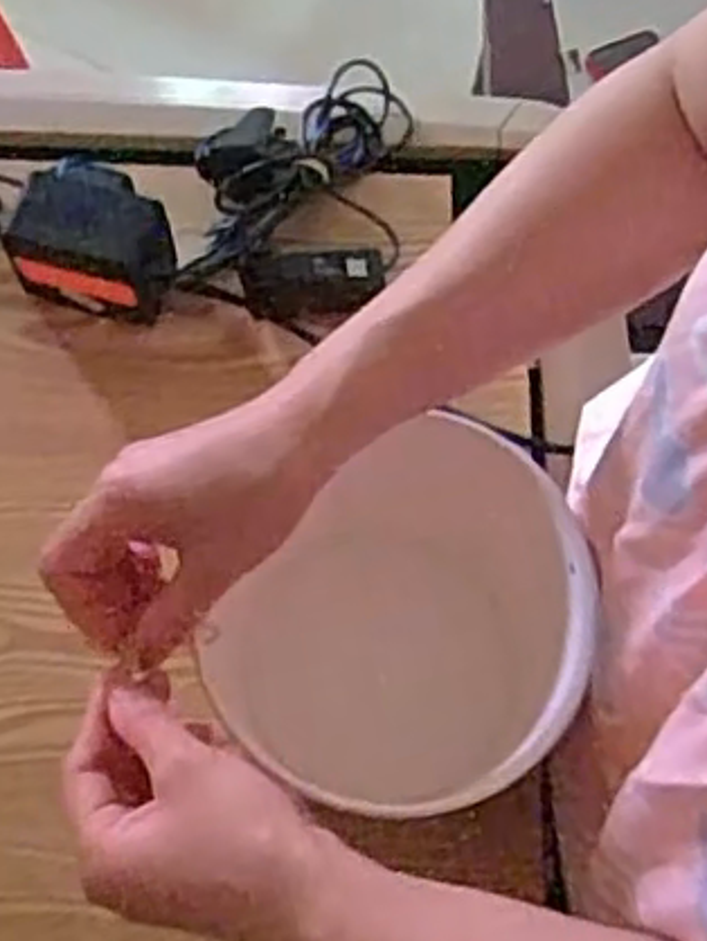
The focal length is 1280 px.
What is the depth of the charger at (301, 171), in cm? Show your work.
Endpoints: (341, 64), (341, 316)
Physical size ≈ 14.5 cm
Size in pixels = 316 - 64 = 252 px
Distance = focal length * physical size / size in pixels = 1280 * 14.5 / 252 = 73.7 cm
